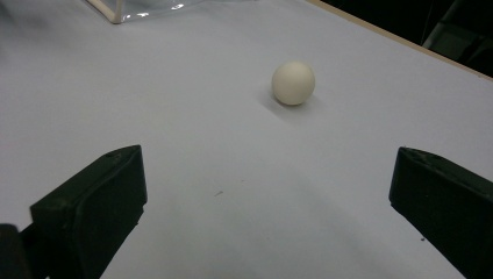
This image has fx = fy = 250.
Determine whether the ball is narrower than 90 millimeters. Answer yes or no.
Yes.
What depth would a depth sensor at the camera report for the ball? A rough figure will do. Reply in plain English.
Around 220 millimeters.
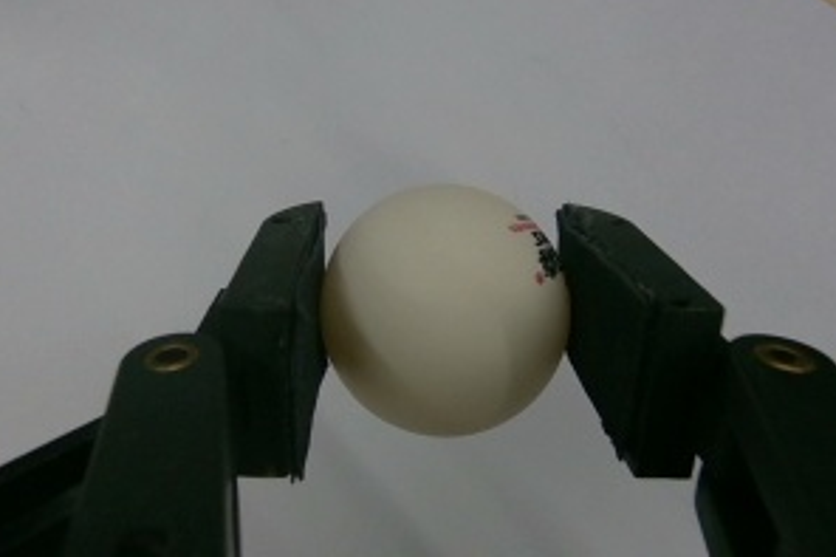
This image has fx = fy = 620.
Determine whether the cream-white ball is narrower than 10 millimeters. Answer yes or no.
No.
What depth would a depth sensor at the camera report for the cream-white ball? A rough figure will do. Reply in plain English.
Around 85 millimeters.
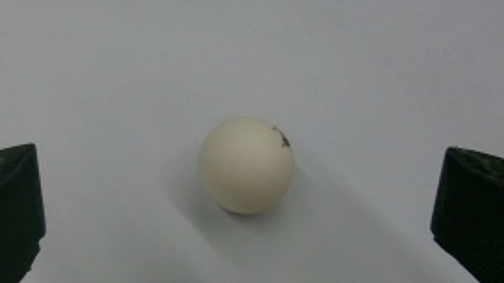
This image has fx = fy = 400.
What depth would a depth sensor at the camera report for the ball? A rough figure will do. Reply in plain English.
Around 154 millimeters.
